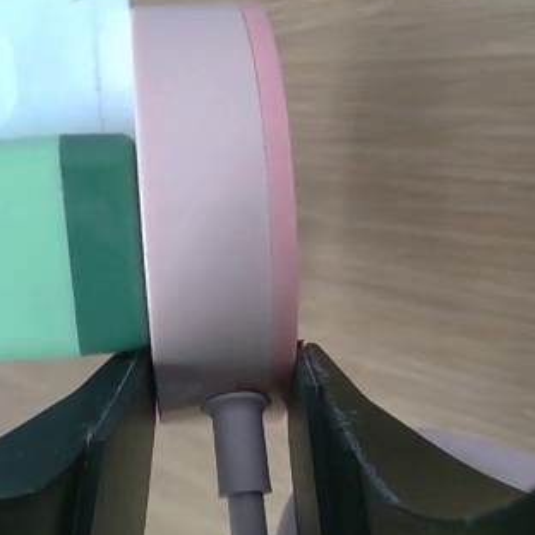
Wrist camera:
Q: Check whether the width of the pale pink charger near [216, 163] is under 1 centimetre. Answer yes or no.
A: no
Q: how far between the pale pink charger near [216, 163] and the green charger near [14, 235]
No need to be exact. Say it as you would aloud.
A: four centimetres
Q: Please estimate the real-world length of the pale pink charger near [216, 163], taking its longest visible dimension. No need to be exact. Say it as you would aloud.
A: eight centimetres
